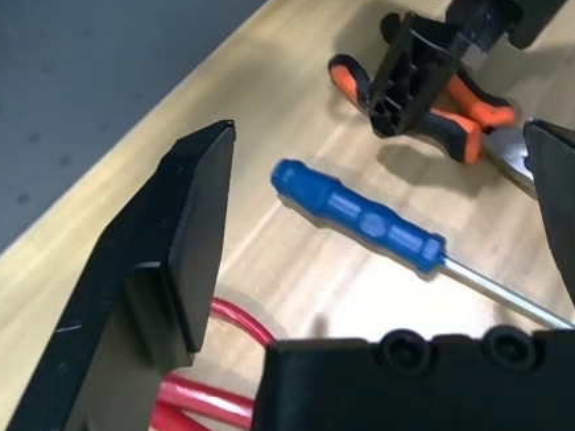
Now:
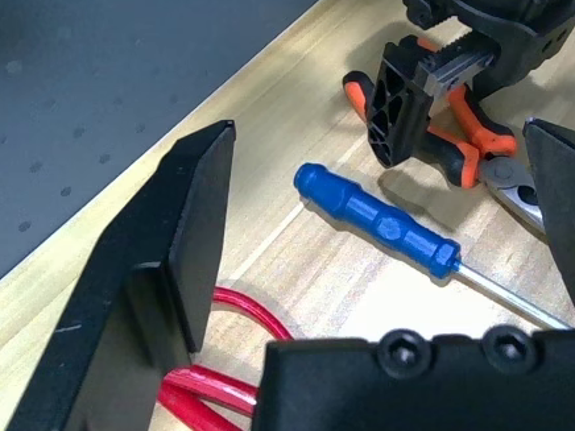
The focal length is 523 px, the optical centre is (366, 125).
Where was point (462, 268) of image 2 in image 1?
[448, 262]
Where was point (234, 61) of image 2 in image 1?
[200, 50]
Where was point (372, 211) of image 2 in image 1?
[354, 208]
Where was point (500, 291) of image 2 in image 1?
[487, 284]
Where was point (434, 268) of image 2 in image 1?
[420, 263]
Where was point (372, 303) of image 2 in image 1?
[358, 302]
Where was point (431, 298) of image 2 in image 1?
[417, 293]
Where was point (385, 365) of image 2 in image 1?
on the gripper
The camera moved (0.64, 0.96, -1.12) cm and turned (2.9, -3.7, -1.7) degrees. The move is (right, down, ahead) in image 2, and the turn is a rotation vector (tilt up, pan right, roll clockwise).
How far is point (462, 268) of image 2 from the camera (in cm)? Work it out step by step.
Same point in image 1: (448, 262)
Lens distortion: small
Corrected for the turn = (448, 262) rotated by (-2.9, 3.7, 1.7) degrees = (480, 296)
Shift in y = 296 - 268 = 28 px
Pixels from centre = 296 - 125 = 171 px
Depth = (focal length * move down - pixels from centre * move ahead) / shift = (523 * 0.96 - 171 * (-1.12)) / 28 = (502.08 - (-191.52)) / 28 = 693.6 / 28 = 24.8 cm
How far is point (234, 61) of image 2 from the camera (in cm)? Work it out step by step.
Same point in image 1: (200, 50)
Lens distortion: small
Corrected for the turn = (200, 50) rotated by (-2.9, 3.7, 1.7) degrees = (239, 74)
Shift in y = 74 - 61 = 13 px
Pixels from centre = 74 - 125 = -51 px
Depth = (focal length * move down - pixels from centre * move ahead) / shift = (523 * 0.96 - (-51) * (-1.12)) / 13 = (502.08 - 57.12) / 13 = 444.96 / 13 = 34.2 cm
